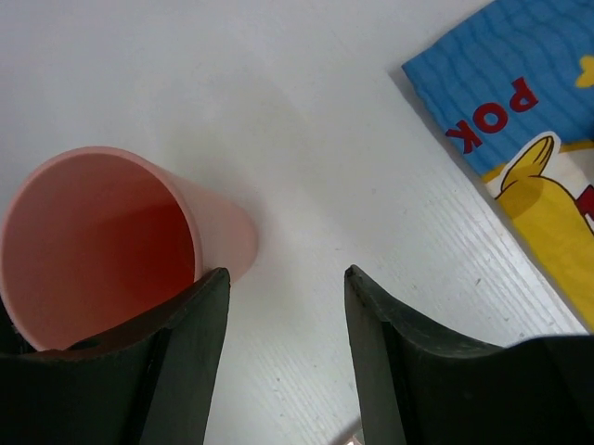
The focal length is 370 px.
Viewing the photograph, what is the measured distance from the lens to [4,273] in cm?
14.5

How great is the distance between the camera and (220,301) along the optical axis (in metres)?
0.126

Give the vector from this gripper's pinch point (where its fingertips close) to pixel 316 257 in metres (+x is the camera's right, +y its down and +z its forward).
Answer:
(0.018, 0.003, 0.104)

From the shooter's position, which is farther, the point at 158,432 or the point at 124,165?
the point at 124,165

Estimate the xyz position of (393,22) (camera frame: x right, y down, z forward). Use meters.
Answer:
(0.063, -0.135, 0.242)

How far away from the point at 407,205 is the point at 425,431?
0.197 meters

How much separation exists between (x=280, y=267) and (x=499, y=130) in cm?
16.8

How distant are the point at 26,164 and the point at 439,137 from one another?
1.025 ft

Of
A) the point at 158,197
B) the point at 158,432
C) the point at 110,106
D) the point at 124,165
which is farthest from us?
the point at 110,106

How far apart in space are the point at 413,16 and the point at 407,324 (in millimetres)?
230

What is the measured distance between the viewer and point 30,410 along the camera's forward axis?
0.142 ft

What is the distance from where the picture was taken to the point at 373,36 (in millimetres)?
244

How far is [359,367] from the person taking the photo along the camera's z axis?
0.106 metres

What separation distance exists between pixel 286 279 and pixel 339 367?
2.79 inches

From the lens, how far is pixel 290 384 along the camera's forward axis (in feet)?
0.847

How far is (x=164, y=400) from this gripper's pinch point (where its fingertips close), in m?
0.079

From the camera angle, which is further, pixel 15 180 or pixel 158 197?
pixel 15 180

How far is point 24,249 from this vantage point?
15.1cm

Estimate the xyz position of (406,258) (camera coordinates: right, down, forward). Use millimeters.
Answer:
(71, 22, 244)

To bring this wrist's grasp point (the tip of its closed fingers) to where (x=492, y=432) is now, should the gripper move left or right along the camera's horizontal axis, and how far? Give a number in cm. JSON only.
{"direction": "right", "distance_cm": 2.6}

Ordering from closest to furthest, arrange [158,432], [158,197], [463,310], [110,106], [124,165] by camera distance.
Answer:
[158,432]
[124,165]
[158,197]
[463,310]
[110,106]

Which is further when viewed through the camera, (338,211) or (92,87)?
(92,87)

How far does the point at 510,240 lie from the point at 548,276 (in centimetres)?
3.2

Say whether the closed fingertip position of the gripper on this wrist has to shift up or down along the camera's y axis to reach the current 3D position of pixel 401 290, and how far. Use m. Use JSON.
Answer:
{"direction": "down", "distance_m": 0.025}

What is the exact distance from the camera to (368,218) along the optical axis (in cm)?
24.8

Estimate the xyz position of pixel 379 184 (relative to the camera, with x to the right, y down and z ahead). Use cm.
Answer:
(5.4, -2.7, 24.6)

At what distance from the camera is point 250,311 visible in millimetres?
262
